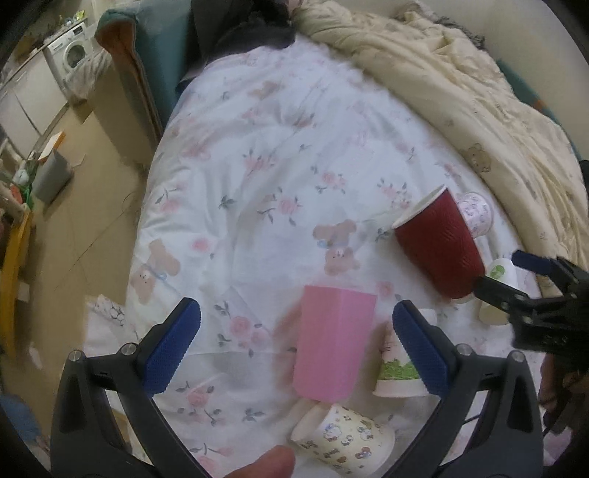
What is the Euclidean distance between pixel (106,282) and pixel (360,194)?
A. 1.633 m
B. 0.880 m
B.

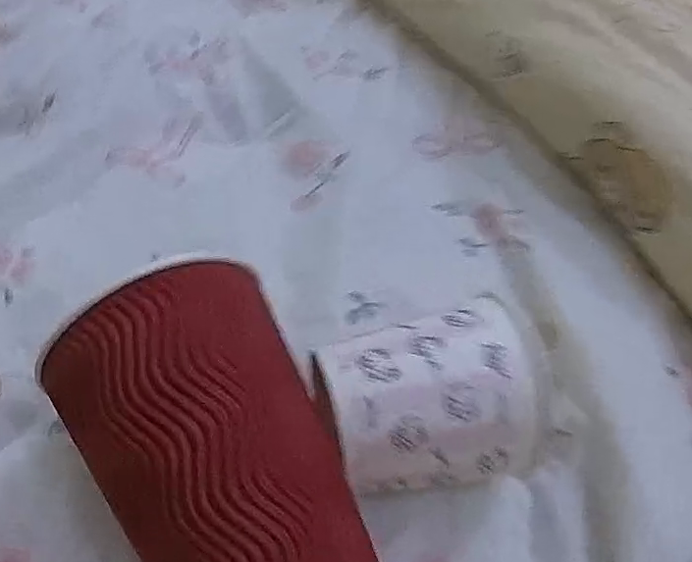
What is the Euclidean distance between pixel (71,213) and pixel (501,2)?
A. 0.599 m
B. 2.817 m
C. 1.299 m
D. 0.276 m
D.

